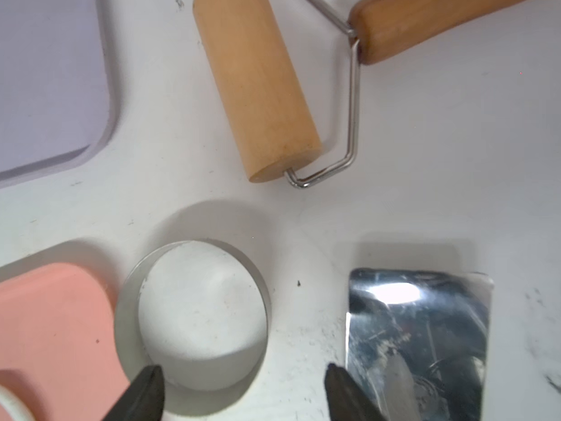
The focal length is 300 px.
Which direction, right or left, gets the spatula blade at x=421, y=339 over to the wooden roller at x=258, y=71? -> left
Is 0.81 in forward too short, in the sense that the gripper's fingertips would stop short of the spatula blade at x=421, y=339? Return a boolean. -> true
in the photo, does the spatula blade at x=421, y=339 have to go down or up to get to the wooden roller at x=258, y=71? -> up
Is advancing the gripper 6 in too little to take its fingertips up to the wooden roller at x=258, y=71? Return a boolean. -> false
